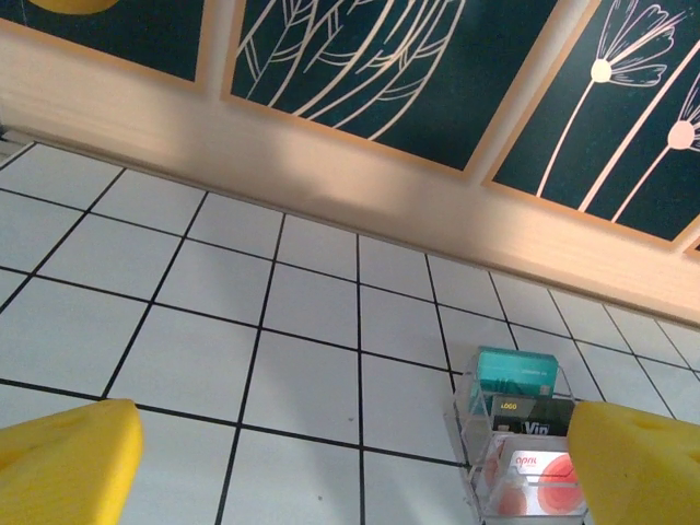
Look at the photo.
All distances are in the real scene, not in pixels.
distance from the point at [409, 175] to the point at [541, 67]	19 cm
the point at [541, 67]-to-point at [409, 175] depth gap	8 cm
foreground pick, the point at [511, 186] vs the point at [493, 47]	The point at [493, 47]
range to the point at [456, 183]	58 cm
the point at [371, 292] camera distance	50 cm
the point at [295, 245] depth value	52 cm
